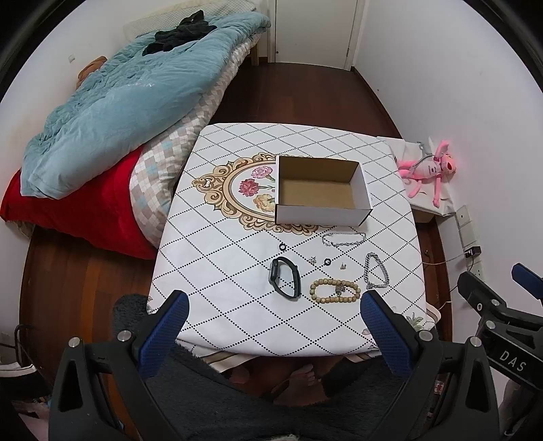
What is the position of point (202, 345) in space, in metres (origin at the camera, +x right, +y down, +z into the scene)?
(-0.125, 0.202, 0.310)

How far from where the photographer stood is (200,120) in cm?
57.8

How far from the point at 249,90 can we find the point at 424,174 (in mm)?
1428

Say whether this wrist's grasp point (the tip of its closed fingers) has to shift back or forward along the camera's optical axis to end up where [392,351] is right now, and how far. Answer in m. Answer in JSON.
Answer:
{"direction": "back", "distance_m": 0.061}

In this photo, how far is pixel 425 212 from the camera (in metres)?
0.77

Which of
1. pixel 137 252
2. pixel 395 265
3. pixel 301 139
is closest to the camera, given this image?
pixel 395 265

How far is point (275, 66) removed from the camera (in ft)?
5.54

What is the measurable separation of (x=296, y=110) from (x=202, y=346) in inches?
58.25

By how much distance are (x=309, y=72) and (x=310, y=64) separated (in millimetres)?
265

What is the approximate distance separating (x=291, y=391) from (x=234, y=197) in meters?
0.59

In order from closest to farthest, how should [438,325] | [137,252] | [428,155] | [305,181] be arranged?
[305,181] < [137,252] < [438,325] < [428,155]

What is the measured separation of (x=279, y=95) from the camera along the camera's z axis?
1.39 meters

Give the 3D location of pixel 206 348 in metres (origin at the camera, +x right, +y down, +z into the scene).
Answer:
(-0.120, 0.210, 0.315)

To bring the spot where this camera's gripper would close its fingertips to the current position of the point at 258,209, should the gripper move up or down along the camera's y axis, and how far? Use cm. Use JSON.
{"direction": "up", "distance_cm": 7.8}

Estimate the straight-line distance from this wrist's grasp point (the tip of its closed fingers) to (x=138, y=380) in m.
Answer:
0.10

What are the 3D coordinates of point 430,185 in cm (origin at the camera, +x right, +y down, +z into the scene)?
(75.8, -21.9, 77.6)

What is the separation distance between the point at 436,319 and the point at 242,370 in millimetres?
622

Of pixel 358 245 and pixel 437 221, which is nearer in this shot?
pixel 358 245

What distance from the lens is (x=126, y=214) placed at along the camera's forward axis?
44.5cm

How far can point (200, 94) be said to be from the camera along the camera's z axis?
1.782 feet

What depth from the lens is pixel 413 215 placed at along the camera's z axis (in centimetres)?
79.3

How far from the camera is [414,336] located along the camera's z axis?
0.210 ft

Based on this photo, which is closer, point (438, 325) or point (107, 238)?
point (107, 238)

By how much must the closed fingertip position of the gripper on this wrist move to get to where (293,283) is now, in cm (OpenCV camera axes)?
(3.6, 5.9, 22.9)

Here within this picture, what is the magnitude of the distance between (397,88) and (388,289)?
144.4cm

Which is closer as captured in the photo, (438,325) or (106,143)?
(106,143)

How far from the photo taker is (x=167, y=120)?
18.58 inches
